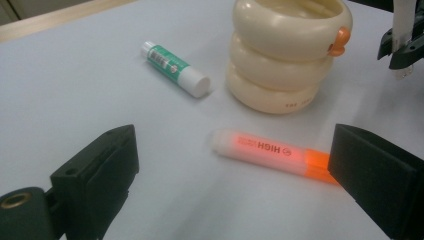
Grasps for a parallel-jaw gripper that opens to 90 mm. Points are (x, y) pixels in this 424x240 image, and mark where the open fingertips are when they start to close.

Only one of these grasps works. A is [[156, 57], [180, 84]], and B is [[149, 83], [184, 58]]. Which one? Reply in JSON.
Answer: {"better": "B", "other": "too_narrow"}

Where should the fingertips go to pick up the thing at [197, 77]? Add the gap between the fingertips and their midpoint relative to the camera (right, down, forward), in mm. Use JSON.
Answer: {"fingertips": [[156, 93], [196, 64]], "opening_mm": 68, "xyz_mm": [-39, -49, 249]}

